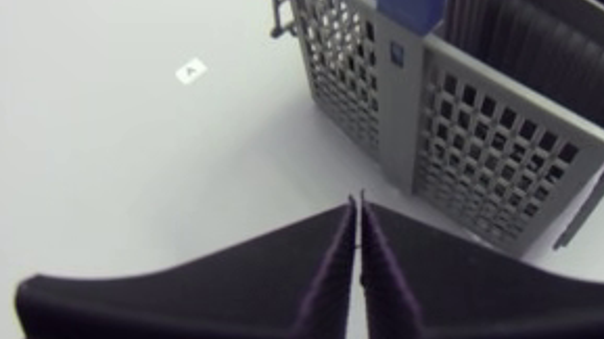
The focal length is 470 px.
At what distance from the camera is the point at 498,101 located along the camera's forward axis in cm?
13.2

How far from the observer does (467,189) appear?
185mm

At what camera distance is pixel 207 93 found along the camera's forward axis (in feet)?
0.93

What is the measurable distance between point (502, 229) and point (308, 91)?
0.456 feet

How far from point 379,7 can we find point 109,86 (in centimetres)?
22.0

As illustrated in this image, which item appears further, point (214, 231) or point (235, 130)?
point (235, 130)

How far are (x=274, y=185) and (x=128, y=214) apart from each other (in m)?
0.09

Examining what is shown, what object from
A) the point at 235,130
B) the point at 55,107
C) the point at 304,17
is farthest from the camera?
the point at 55,107

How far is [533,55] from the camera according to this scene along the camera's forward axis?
18.2 cm

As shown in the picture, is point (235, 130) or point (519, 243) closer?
point (519, 243)

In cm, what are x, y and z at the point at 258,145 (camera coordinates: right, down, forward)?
(-2.4, -1.3, 26.2)

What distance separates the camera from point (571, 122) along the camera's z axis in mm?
115

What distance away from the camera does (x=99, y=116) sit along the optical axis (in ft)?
0.95

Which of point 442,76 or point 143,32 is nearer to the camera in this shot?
point 442,76

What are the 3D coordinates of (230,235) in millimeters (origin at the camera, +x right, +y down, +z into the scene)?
(-36, 34, 239)

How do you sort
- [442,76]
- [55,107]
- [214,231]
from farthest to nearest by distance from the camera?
1. [55,107]
2. [214,231]
3. [442,76]

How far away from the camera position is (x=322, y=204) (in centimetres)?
24.1

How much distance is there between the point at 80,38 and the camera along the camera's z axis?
0.33 m

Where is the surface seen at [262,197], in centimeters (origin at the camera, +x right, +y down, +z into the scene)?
(-2.1, 1.5, 24.7)

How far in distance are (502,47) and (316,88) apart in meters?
0.10

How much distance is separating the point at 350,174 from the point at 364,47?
0.290 ft

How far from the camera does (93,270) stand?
0.24m

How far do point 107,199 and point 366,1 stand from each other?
189 mm
